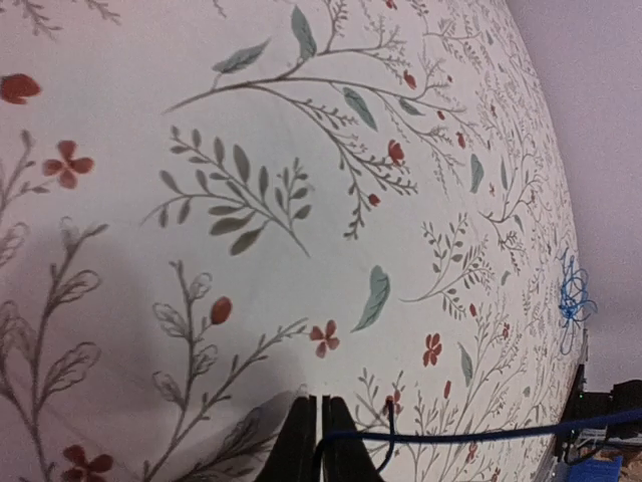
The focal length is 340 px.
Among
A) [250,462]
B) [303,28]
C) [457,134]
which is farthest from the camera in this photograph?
[457,134]

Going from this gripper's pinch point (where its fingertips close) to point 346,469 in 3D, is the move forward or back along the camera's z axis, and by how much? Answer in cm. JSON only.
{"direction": "back", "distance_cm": 3.6}

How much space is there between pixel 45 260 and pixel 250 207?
0.193 ft

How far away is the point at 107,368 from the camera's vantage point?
0.07 meters

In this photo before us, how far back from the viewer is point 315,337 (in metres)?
0.11

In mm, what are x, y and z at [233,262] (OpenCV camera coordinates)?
(-24, 7, 94)

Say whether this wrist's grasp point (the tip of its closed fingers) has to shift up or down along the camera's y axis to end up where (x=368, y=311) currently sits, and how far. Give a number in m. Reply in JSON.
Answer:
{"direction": "up", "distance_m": 0.023}

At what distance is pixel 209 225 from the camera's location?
0.296 ft

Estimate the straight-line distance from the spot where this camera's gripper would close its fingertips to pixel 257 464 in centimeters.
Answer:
2.7

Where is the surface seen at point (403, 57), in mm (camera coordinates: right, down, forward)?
(48, -100, 170)

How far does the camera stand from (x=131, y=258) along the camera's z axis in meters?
0.08

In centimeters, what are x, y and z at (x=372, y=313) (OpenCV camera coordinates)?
(2.1, 3.0, 12.7)

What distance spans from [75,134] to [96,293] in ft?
0.13

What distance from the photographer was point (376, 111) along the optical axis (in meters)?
0.14

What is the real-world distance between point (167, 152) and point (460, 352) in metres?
0.17

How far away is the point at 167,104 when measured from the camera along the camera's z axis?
8.5cm

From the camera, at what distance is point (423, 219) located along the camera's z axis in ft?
0.52

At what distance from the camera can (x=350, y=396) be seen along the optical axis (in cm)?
11.5

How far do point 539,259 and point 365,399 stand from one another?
270mm

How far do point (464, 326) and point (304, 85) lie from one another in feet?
0.48

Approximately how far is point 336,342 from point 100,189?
88mm

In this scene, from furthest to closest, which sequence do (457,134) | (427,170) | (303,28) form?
(457,134), (427,170), (303,28)

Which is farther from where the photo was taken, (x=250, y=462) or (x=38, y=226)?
(x=250, y=462)

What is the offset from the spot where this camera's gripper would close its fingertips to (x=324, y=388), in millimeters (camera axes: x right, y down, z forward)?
(2, 0, 14)

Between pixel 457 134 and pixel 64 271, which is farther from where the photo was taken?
pixel 457 134

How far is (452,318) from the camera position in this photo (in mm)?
165
